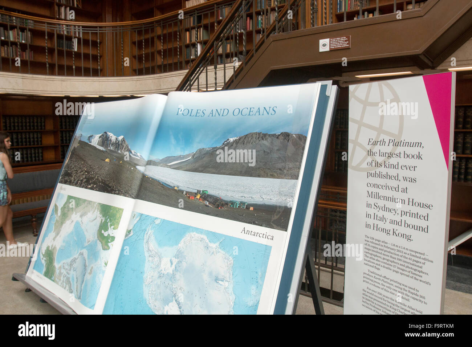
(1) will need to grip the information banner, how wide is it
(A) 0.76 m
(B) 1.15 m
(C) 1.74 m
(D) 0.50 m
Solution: A
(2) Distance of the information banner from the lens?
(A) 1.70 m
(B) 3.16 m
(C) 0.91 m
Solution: B
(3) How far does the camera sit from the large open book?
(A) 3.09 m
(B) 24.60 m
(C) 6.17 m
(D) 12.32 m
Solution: A
